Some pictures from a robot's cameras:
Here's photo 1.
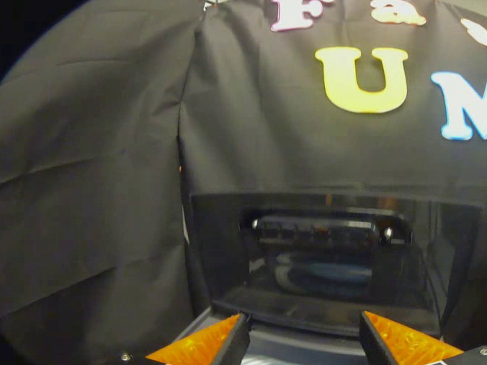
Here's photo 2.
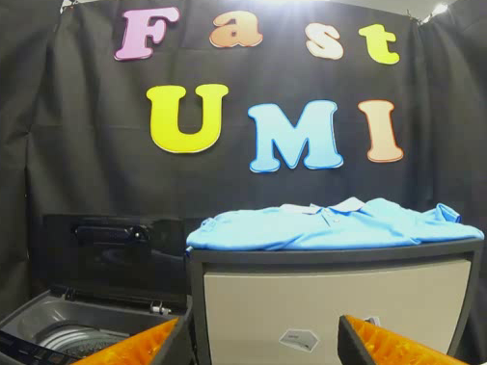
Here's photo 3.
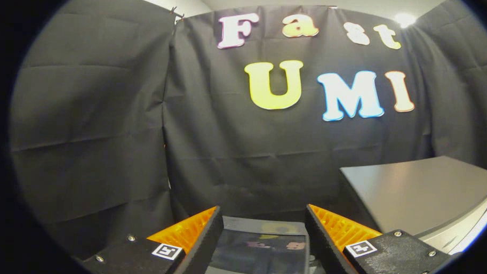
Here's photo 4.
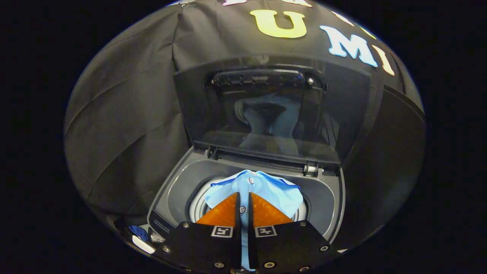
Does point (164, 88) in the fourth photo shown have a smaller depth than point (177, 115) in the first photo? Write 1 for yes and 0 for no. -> 1
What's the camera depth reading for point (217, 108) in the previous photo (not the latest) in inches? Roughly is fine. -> 36
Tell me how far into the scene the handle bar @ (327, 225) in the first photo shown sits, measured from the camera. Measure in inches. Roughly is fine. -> 9
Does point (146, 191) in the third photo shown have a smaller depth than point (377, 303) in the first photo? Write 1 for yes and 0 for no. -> 0
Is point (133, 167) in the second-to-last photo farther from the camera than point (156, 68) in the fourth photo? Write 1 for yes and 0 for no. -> 1
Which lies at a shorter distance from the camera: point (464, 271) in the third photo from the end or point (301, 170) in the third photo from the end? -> point (464, 271) in the third photo from the end
